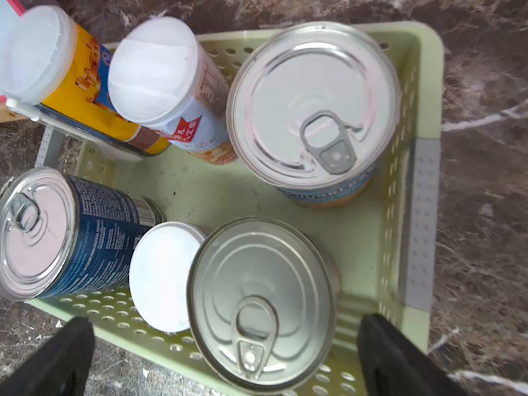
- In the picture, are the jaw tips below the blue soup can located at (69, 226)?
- yep
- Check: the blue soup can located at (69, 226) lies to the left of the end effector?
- yep
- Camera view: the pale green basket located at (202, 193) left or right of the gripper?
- left
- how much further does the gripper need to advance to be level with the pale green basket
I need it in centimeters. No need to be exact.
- 18 cm
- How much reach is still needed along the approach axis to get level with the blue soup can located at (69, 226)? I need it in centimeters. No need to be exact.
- 10 cm
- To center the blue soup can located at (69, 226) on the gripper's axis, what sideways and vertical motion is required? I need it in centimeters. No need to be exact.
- left by 10 cm, down by 4 cm
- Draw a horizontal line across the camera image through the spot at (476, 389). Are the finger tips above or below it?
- above
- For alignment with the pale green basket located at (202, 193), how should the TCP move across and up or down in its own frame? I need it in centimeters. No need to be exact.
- left by 2 cm, down by 7 cm
